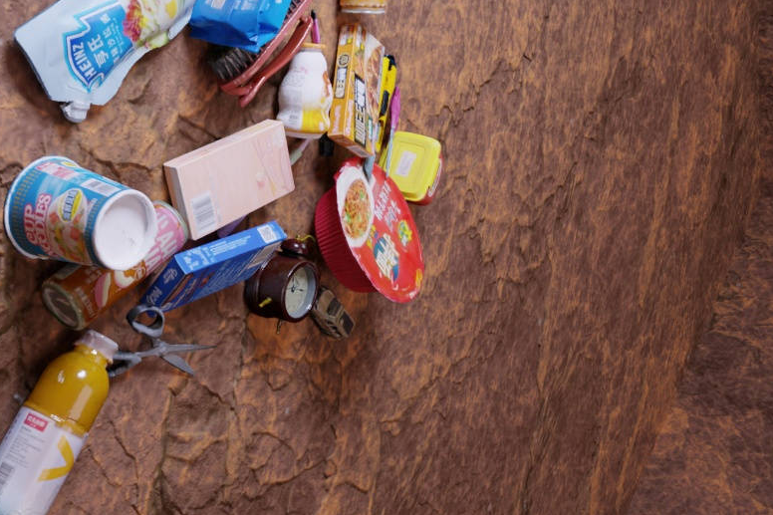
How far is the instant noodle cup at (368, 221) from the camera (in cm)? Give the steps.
Edge pixels: (347, 159), (406, 302)
Real size across the line of sight ~ 19.5 cm
Apparent size = sqrt((406 - 347)**2 + (302 - 159)**2) = 155 px
Focal length ~ 910 px
Depth = focal length * real size / apparent size = 910 * 19.5 / 155 = 114.5 cm
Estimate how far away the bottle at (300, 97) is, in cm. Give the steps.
Edge pixels: (308, 42), (302, 138)
Real size across the line of sight ~ 11.0 cm
Apparent size = sqrt((308 - 302)**2 + (138 - 42)**2) = 96 px
Depth = focal length * real size / apparent size = 910 * 11.0 / 96 = 104.3 cm
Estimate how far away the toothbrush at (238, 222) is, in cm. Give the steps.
Edge pixels: (310, 139), (219, 238)
Real size across the line of sight ~ 15.7 cm
Apparent size = sqrt((310 - 219)**2 + (238 - 139)**2) = 134 px
Depth = focal length * real size / apparent size = 910 * 15.7 / 134 = 106.6 cm
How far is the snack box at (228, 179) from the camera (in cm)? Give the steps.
Edge pixels: (172, 202), (288, 152)
Real size across the line of sight ~ 13.8 cm
Apparent size = sqrt((288 - 172)**2 + (202 - 152)**2) = 126 px
Depth = focal length * real size / apparent size = 910 * 13.8 / 126 = 99.7 cm
